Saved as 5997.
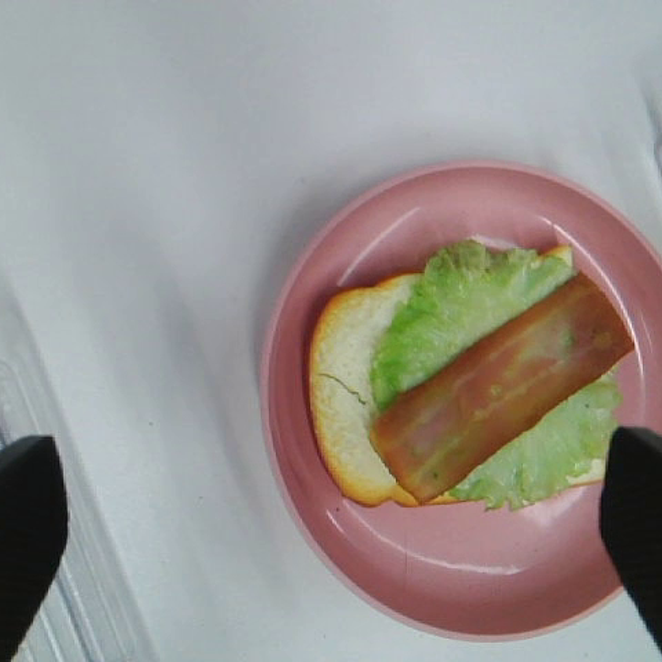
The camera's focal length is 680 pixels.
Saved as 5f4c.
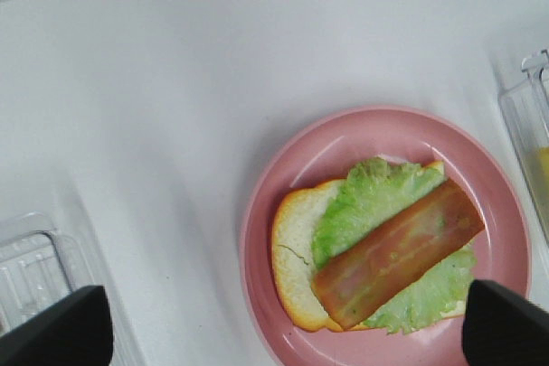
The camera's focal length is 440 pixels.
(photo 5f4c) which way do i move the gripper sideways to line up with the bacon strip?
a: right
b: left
a
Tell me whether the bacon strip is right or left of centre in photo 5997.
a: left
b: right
b
